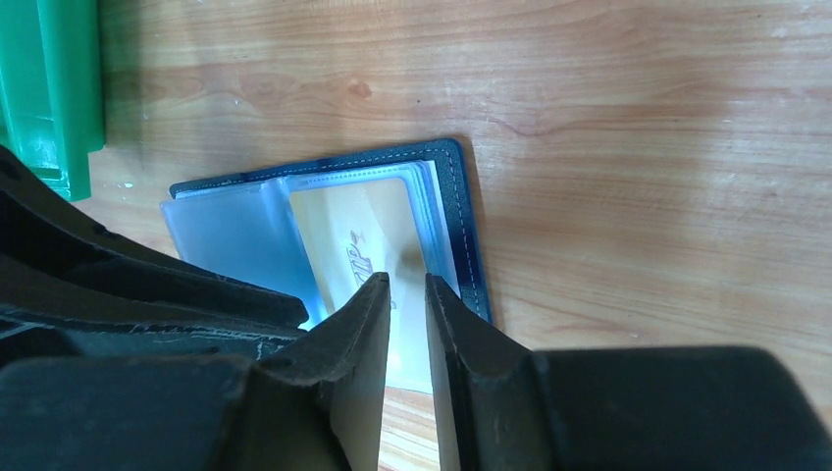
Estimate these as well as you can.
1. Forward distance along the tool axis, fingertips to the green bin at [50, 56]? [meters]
0.082 m in the pointing direction.
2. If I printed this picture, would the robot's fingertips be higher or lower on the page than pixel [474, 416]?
In the picture, the robot's fingertips appear higher than pixel [474, 416].
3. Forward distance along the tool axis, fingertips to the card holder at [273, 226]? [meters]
0.032 m in the pointing direction.
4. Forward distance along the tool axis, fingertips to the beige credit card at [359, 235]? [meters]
0.018 m in the pointing direction.
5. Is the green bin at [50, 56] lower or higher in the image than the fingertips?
The green bin at [50, 56] is higher in the image.
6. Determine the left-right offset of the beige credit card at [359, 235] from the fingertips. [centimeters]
Looks like 1.4 cm left.
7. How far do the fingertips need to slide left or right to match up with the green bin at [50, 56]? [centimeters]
Close to 14.2 cm left.
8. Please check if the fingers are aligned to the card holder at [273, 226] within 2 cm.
no
